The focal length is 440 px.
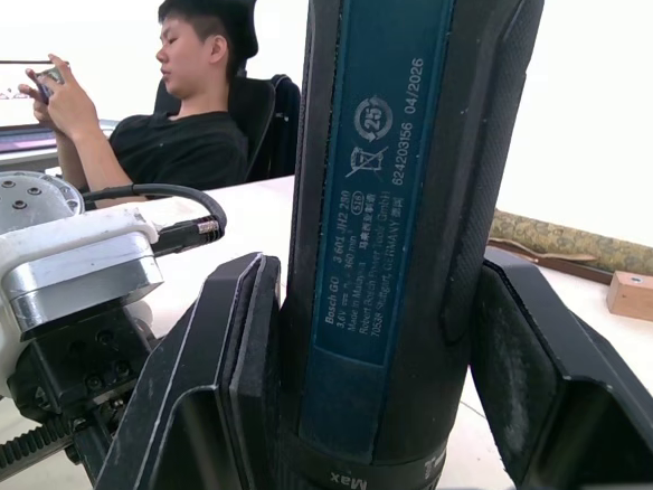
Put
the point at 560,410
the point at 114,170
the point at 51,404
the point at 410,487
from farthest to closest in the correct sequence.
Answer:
the point at 114,170 > the point at 51,404 > the point at 410,487 > the point at 560,410

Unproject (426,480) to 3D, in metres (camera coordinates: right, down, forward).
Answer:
(0.021, 0.049, 0.090)

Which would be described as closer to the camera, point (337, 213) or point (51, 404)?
point (337, 213)

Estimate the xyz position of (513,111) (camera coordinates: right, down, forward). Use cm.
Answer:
(2.8, -2.0, 6.6)

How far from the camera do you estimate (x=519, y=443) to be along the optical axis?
6.5cm

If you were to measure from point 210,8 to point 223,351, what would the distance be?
3.561 ft

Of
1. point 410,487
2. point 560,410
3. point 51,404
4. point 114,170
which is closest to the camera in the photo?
point 560,410

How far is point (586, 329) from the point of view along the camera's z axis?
65 millimetres

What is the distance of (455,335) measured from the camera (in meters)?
0.075

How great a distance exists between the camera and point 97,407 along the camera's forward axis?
136 mm

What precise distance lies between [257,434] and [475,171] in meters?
0.049

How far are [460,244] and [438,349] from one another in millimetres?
19

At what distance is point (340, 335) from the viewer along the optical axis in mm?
75

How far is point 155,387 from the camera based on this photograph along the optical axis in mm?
59

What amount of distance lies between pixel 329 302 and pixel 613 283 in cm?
46.0

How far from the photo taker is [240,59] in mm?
1064

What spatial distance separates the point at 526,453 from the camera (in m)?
0.064

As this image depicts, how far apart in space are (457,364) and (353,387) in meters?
0.019

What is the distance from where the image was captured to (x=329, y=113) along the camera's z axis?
0.066 m

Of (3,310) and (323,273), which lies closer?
(323,273)

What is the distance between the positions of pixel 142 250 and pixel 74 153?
0.966 metres

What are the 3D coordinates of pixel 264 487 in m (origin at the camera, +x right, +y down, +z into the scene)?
(-0.009, 0.036, 0.064)
